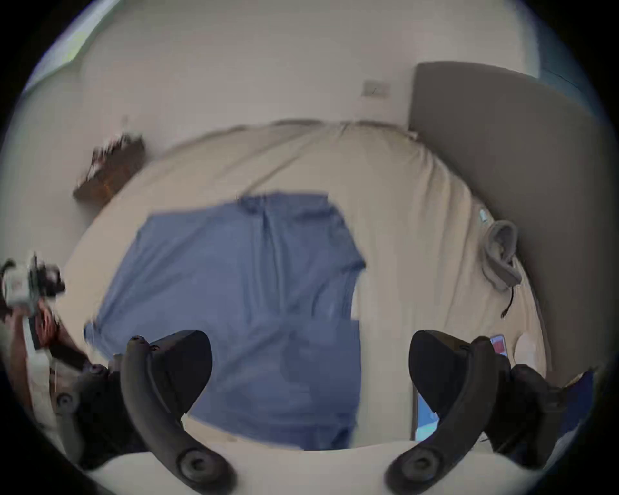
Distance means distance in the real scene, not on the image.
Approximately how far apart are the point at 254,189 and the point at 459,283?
0.583 metres

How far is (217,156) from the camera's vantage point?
30.11 inches

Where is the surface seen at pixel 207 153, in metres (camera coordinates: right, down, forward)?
(-0.555, -0.512, 0.813)

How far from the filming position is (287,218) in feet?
1.365

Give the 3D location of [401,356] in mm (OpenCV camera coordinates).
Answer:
(139, 164, 222)

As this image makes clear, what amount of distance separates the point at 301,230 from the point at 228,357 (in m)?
0.284

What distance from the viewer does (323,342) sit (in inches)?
9.76

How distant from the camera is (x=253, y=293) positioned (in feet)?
1.004

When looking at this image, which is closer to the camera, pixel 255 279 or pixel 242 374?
pixel 242 374

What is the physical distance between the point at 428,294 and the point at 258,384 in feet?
1.044

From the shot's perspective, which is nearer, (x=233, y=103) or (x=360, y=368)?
(x=360, y=368)

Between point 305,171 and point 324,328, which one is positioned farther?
point 305,171

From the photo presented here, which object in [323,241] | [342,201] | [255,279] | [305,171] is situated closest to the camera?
[255,279]

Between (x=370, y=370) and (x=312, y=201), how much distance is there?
1.263 feet

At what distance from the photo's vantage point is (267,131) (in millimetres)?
967

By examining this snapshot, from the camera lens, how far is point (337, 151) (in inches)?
26.56

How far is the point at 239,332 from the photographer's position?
0.855 feet

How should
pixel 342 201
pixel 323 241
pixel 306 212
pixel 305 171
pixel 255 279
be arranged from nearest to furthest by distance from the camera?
pixel 255 279 < pixel 323 241 < pixel 306 212 < pixel 342 201 < pixel 305 171

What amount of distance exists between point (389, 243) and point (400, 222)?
3.10 inches

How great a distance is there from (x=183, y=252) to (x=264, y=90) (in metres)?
1.168

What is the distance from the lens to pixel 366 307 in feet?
0.919

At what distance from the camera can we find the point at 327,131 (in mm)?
885

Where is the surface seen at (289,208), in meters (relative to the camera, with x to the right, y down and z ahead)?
(-0.048, -0.095, 0.432)
